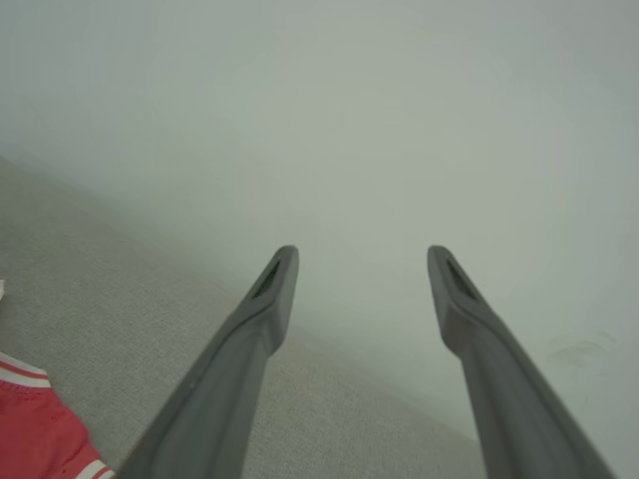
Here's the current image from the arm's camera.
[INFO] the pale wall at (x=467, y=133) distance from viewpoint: 43.7 cm
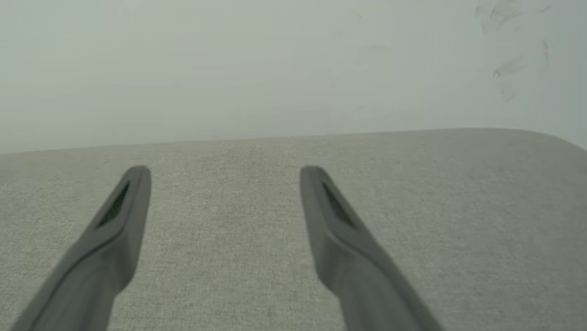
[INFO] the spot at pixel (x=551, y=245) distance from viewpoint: 31.3 cm
